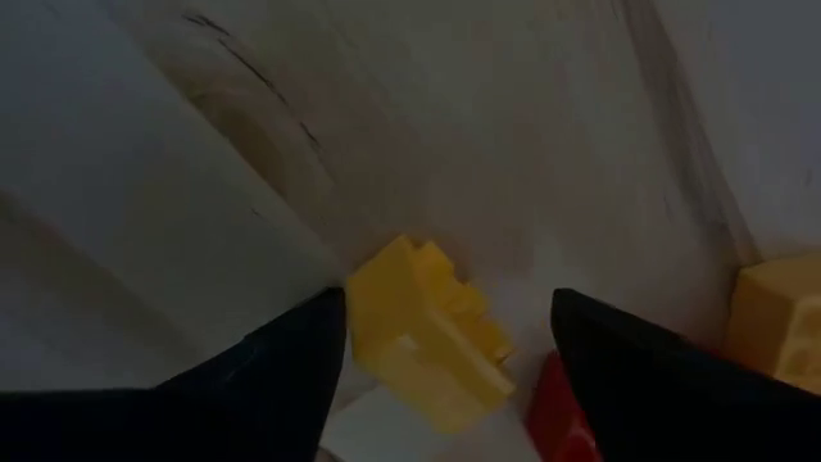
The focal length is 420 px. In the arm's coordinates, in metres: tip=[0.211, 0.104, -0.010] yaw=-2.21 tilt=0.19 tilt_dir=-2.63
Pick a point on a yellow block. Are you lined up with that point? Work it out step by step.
Yellow block: pixel (431, 347)
Where the gripper would land: (455, 303)
Error right in the picture: about -0.011 m
Error up in the picture: about 0.005 m (measured in the arm's xy plane; from this camera angle, the point appears below the landing spot)
Picture right, in the arm's axes = (cos(yaw), sin(yaw)) = (cos(-2.21), sin(-2.21)) = (-0.597, -0.803)
Picture up, in the arm's axes = (-sin(yaw), cos(yaw)) = (0.803, -0.597)
Move = error right * picture right + error up * picture up = -0.011 * (-0.597, -0.803) + 0.005 * (0.803, -0.597) = (0.011, 0.006) m
Target = tip + move = (0.211, 0.104) + (0.011, 0.006) = (0.222, 0.110) m
Distance to move = sqrt(0.011^2 + 0.006^2) = 0.013 m
Lined up (within 0.02 m)? 0.013 < 0.02, so yes
